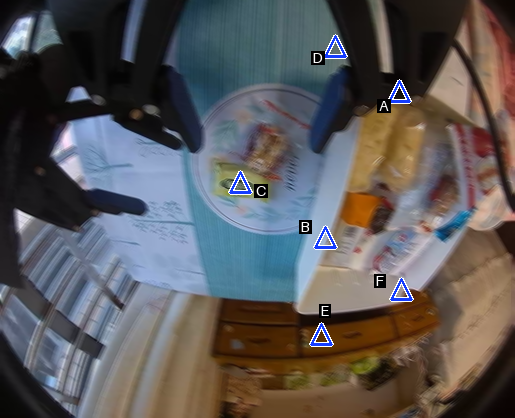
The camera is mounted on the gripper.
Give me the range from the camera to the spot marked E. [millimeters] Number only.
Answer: 675
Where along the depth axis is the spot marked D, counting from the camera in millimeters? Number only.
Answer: 155
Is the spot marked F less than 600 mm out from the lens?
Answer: Yes.
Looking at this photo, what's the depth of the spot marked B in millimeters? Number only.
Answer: 182
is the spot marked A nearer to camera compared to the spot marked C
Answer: Yes.
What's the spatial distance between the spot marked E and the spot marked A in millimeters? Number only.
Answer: 896
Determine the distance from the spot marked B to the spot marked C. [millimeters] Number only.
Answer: 115
